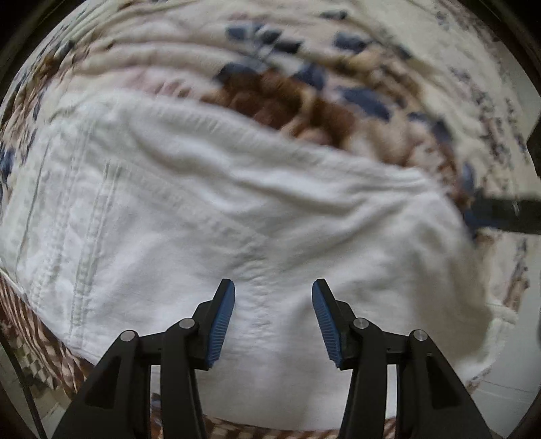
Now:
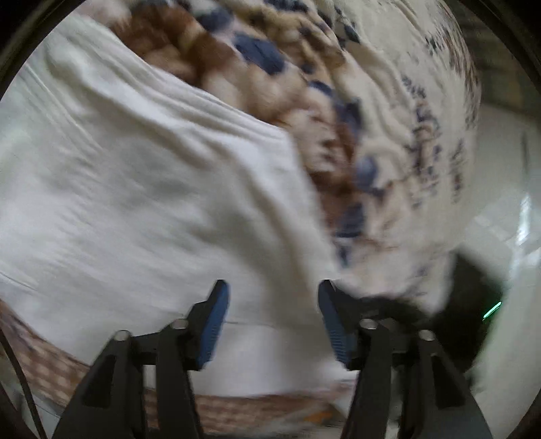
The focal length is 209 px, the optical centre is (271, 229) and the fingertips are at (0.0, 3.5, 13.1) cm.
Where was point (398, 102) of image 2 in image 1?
[460, 97]
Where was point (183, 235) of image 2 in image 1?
[362, 292]
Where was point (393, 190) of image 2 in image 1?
[487, 183]
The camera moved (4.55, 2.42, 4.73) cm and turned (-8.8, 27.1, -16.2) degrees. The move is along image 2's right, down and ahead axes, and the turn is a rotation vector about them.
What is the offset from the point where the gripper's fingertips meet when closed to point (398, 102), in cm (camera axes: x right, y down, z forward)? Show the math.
In image 1: (460, 97)
Lens distortion: too large to triangulate
Depth ~ 18.5 cm
Right of the camera ~ 15.5 cm
Down from the camera ~ -15.5 cm
From the fingertips = (right, down, depth) - fingertips = (15.5, -15.5, 18.5) - (0.0, 3.5, 13.1) = (15.5, -19.0, 5.4) cm
Between the fingers? no
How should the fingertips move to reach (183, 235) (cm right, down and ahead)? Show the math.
In image 1: (362, 292)
Lens distortion: too large to triangulate
Depth ~ 13.1 cm
Right of the camera ~ -5.9 cm
Down from the camera ~ 0.4 cm
From the fingertips = (right, down, depth) - fingertips = (-5.9, 0.4, 13.1) - (0.0, 3.5, 13.1) = (-5.9, -3.1, 0.0) cm
Between the fingers? no
